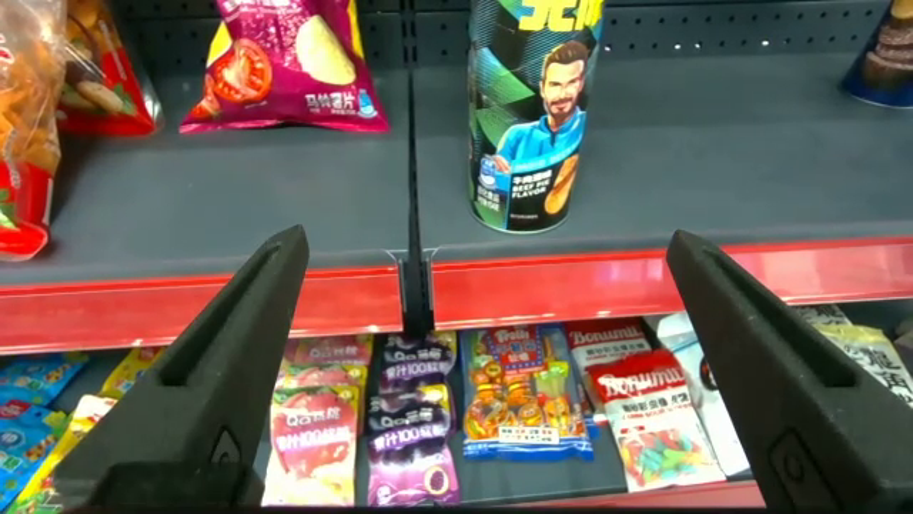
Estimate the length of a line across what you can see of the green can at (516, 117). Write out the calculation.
Real span ≈ 6.1 cm
Edge pixels: (470, 117), (587, 117)
Span in the image = 587 - 470 = 117 px
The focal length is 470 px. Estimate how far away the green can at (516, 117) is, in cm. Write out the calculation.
Distance = focal length * real span / span in the image = 470 * 6.1 / 117 = 24.5 cm
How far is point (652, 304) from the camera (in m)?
0.282
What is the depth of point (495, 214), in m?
0.274
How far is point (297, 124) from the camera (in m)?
0.389
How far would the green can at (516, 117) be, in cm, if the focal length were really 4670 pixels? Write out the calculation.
Distance = focal length * real span / span in the image = 4670 * 6.1 / 117 = 243.5 cm
